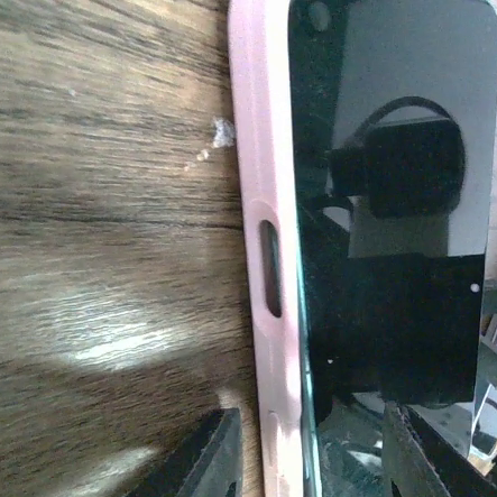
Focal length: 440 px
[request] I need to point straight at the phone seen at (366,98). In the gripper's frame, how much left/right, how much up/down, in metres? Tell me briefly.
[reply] Go 0.010 metres to the right and 0.067 metres up.
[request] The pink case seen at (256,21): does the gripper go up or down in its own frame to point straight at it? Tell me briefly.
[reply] Move the gripper up.
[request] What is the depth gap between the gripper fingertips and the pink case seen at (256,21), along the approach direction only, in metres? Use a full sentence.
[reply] Along where the gripper points, the separation between its tips and the pink case seen at (256,21) is 0.009 metres.
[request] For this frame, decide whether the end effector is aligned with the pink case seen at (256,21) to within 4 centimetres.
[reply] no
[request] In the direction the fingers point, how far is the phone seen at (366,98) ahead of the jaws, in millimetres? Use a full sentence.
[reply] In the pointing direction, the distance still to close between the jaws and the phone seen at (366,98) is 14 millimetres.
